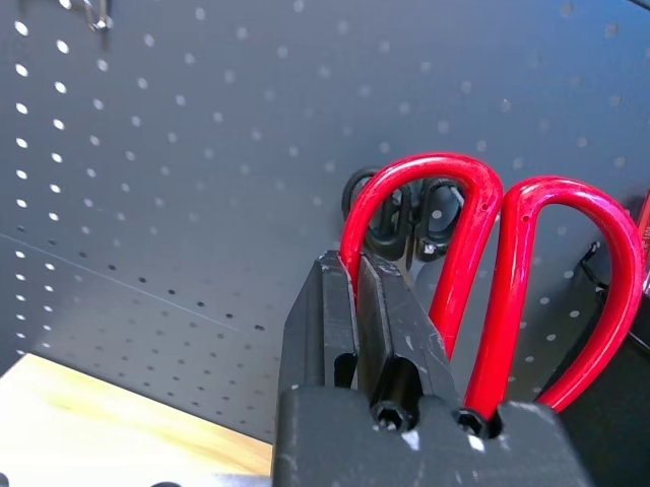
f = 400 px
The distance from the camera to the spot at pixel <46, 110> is 24.9cm.
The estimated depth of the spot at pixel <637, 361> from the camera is 18.6cm.
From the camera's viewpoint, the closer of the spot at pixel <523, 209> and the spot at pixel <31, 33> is the spot at pixel <523, 209>.
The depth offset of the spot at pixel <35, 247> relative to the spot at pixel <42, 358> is -6.5cm.
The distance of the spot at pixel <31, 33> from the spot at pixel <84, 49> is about 3.0cm.
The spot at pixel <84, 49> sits 22.6cm from the camera.
